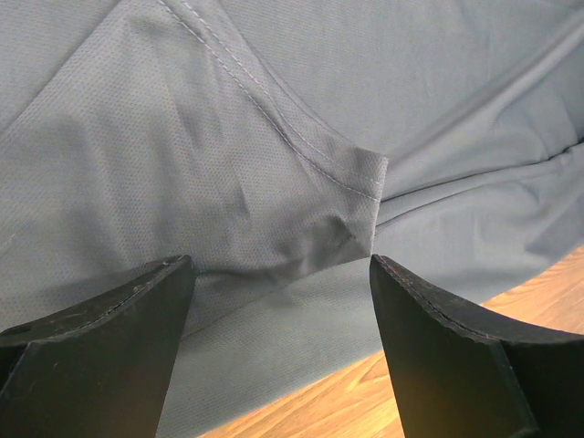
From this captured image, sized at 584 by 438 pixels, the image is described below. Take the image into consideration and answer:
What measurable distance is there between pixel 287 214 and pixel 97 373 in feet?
0.37

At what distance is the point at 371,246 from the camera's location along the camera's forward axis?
0.21 m

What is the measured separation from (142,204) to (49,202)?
31 millimetres

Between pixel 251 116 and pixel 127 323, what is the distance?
0.10 metres

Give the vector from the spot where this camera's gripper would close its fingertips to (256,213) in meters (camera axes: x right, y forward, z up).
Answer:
(-0.012, 0.019, 0.021)

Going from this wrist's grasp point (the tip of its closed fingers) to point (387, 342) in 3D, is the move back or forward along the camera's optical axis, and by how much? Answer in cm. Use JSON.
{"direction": "back", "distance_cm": 2.0}

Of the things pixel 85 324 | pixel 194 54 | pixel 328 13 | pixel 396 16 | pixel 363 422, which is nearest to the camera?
pixel 85 324

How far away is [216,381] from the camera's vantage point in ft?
0.55

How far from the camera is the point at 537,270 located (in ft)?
1.02

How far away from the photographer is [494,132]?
9.94 inches

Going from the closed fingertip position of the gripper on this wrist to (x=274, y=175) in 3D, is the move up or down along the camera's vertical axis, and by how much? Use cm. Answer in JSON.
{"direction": "up", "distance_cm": 3.9}

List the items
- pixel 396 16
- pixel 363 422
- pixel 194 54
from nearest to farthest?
pixel 194 54
pixel 396 16
pixel 363 422

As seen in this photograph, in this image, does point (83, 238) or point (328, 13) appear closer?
point (83, 238)

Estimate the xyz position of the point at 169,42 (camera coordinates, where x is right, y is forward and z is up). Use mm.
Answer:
(-49, 139, 71)

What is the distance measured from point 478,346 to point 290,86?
14.0 centimetres

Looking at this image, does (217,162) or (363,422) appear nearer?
(217,162)

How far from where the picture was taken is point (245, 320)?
0.583 feet

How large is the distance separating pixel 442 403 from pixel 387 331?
0.05m

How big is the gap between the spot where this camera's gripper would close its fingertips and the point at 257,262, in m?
0.03

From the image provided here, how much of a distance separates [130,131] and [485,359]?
13.2 cm

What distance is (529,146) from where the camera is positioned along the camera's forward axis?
0.28 m

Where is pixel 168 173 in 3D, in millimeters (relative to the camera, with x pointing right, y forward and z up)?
(-51, 143, 20)

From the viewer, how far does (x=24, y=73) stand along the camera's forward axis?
0.384 feet

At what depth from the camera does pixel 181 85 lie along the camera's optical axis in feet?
0.47

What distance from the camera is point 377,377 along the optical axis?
224mm

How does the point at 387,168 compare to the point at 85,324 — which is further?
the point at 387,168

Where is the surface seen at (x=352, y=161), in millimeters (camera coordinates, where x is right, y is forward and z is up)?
(31, 192, 33)
